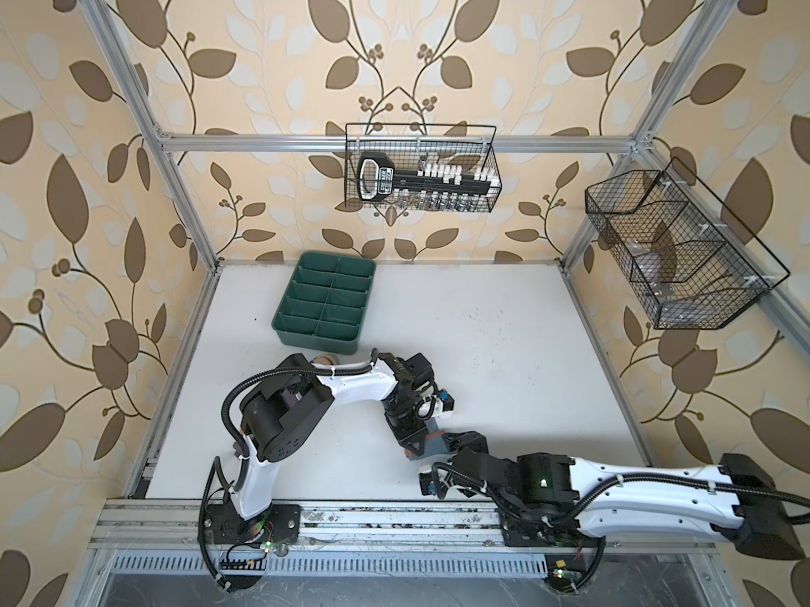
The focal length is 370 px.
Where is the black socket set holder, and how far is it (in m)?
(431, 185), 0.847 m
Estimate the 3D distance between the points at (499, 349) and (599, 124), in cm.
61.2
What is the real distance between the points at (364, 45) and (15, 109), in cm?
63.1
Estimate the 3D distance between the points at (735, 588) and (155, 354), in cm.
131.8
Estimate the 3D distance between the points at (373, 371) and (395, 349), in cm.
44.8
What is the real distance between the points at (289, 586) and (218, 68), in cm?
106.7
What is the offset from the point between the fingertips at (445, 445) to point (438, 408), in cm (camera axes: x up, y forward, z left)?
7.6, 0.7, 1.2
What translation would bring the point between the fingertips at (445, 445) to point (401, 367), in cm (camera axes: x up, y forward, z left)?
18.1, -8.7, 10.1
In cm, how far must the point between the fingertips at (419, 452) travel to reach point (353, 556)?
23.9
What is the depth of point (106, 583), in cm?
69.8
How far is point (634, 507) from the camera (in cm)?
49.0
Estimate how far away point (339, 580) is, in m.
0.699
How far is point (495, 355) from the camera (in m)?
1.022
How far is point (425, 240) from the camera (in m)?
1.192
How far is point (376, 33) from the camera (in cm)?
76.7
